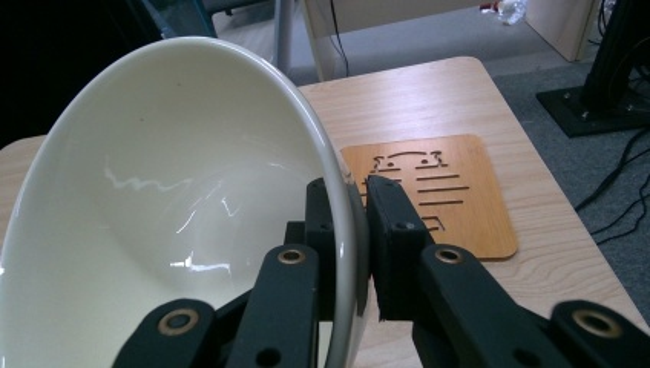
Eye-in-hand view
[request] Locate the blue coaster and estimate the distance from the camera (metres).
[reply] This photo doesn't show any blue coaster.
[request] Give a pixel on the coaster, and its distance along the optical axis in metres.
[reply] (451, 190), 0.277 m
